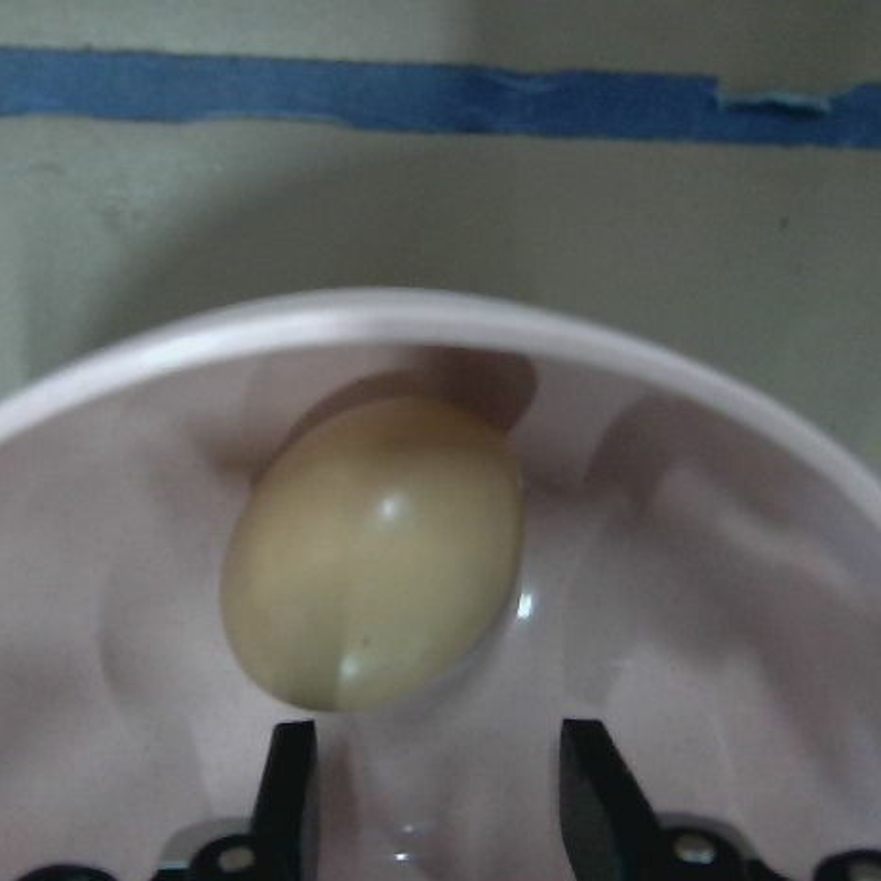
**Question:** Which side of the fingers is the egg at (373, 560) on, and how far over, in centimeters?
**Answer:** 1.1 centimeters to the left

